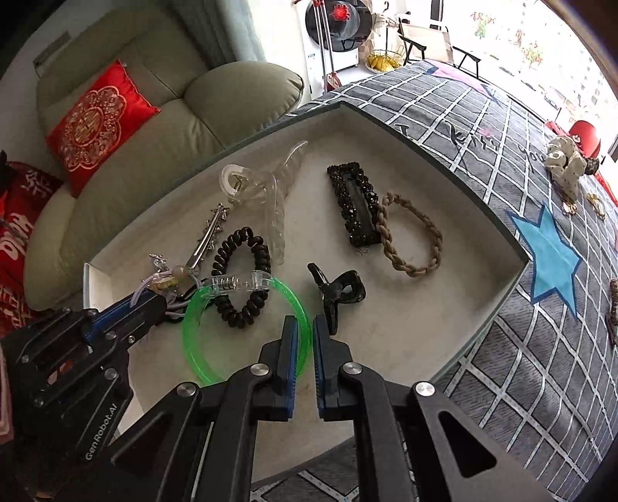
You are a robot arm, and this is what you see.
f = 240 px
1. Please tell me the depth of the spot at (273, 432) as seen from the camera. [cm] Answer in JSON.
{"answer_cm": 11.4}
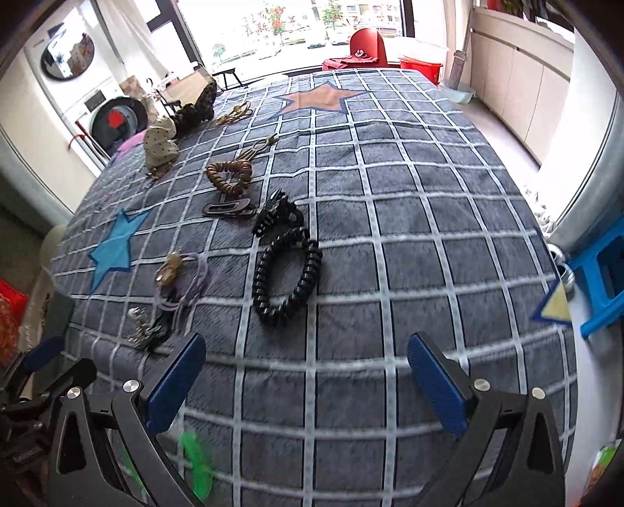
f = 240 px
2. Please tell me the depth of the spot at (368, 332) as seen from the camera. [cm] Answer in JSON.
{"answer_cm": 12.7}
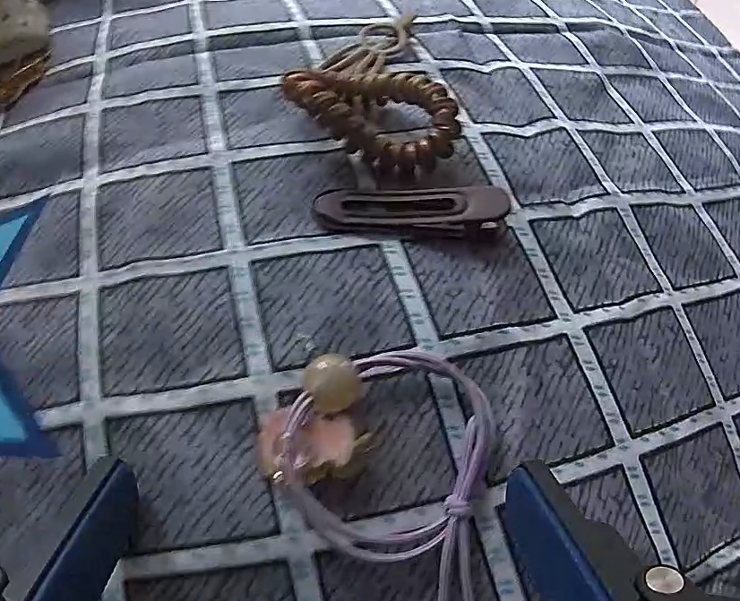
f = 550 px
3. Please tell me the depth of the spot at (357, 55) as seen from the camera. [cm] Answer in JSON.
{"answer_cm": 20.3}
